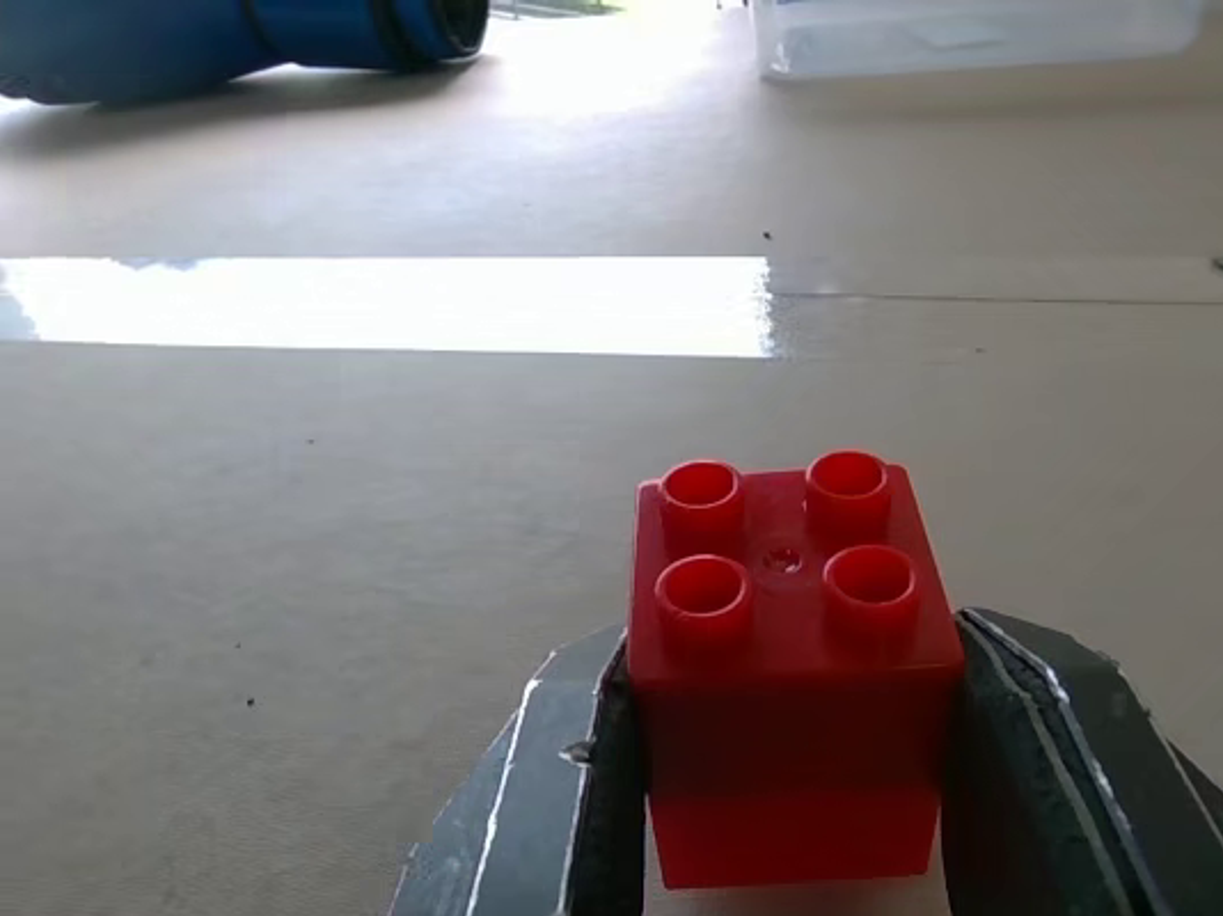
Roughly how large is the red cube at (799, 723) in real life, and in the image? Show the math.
Real span ≈ 4.3 cm
Edges: (783, 472), (810, 881)
Span in pixels = √((810 − 783)² + (881 − 472)²) = 410 px
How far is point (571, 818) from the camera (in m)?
0.064
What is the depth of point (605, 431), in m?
0.185
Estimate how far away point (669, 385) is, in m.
0.197
